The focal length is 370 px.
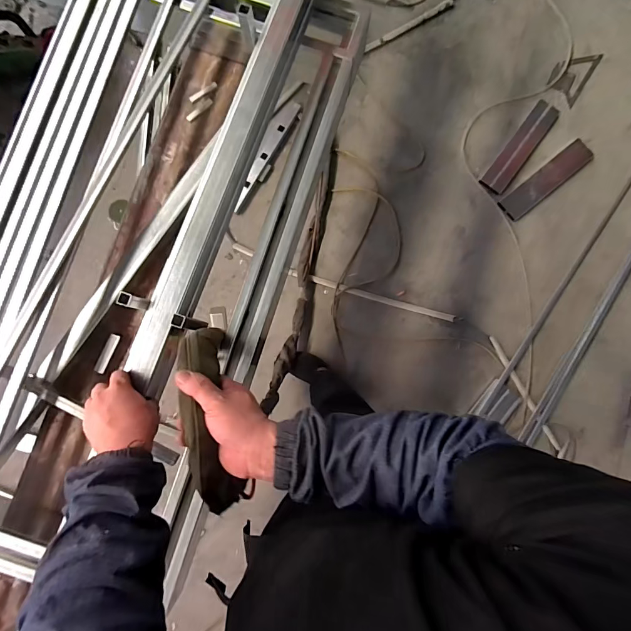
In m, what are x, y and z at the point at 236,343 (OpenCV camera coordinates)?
(-0.141, 0.051, 0.662)

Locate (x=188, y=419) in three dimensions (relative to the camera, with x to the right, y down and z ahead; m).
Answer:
(-0.146, 0.119, 0.425)

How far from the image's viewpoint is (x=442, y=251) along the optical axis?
57.55 inches

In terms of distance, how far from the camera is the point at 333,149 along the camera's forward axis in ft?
4.87

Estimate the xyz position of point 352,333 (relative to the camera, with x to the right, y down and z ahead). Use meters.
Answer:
(0.141, 0.071, 1.427)

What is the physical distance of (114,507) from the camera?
381 mm

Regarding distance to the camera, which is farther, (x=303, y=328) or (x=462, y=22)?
(x=462, y=22)

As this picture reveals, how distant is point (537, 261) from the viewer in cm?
146.1

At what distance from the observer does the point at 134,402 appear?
0.51 metres

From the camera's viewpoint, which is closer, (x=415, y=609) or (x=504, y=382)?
(x=415, y=609)

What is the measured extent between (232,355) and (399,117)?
4.360 ft

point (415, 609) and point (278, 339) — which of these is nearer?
point (415, 609)

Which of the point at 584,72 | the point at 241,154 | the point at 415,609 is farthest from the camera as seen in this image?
the point at 584,72

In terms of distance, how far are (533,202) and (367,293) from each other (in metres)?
0.76

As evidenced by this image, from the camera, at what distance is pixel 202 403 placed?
1.368ft

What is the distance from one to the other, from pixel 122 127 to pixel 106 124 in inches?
1.21

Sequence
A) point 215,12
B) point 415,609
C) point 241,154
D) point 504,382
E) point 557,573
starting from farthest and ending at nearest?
point 504,382, point 215,12, point 241,154, point 415,609, point 557,573

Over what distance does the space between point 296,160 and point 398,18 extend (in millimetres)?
1422

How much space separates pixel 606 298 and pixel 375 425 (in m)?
1.49

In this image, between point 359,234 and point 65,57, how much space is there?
3.333 ft

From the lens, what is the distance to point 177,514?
62.7cm

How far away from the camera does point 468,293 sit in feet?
4.75

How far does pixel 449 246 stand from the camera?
1.46 meters
